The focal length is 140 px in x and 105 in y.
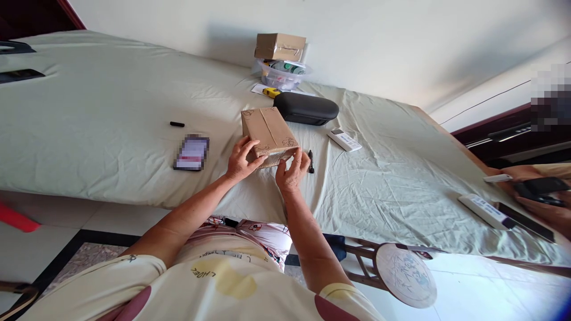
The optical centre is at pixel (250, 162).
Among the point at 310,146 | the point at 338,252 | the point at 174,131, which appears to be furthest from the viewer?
the point at 338,252

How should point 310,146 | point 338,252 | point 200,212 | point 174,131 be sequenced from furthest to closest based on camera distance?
point 338,252 → point 310,146 → point 174,131 → point 200,212

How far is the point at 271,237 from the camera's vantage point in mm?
429

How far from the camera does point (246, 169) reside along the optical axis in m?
0.356

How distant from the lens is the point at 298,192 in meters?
0.380

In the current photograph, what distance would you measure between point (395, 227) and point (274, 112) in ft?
1.950

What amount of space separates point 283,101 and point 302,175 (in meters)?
0.438

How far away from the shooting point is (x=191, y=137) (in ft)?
1.588

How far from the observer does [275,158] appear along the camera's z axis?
0.448 m

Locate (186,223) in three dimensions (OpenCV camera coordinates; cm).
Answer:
(-13.8, 17.7, 30.5)

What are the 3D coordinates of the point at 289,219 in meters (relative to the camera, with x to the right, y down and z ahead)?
(0.101, 0.196, 0.362)

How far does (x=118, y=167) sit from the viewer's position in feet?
1.291

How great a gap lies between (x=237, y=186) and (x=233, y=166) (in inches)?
4.00

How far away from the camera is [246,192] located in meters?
0.410

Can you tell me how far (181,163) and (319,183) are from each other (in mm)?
447

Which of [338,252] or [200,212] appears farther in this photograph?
[338,252]

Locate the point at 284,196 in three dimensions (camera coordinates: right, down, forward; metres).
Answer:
(0.093, 0.122, 0.374)

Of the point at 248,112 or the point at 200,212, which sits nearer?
the point at 200,212

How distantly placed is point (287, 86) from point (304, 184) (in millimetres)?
755

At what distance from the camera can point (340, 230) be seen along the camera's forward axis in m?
0.392

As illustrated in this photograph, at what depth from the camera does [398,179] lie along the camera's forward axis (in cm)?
55.4

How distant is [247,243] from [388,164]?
0.691 m

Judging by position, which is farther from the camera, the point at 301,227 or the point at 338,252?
the point at 338,252
